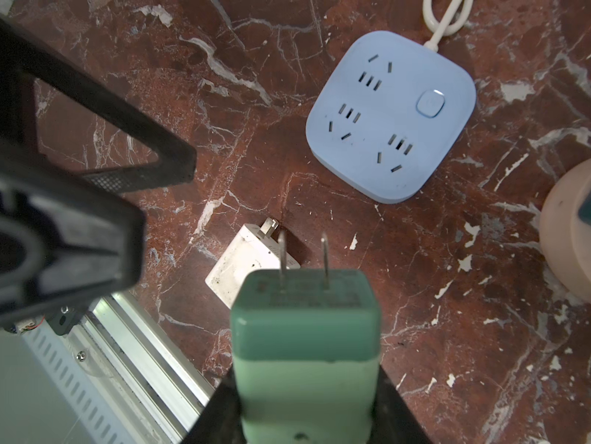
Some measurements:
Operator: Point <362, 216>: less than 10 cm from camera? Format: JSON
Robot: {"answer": false}
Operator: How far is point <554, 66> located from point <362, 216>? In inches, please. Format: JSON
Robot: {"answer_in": 6.6}
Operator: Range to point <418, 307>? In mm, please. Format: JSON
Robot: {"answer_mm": 191}
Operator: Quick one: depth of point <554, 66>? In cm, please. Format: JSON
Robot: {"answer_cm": 17.4}
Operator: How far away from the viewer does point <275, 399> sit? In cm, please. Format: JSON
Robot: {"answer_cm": 6.9}
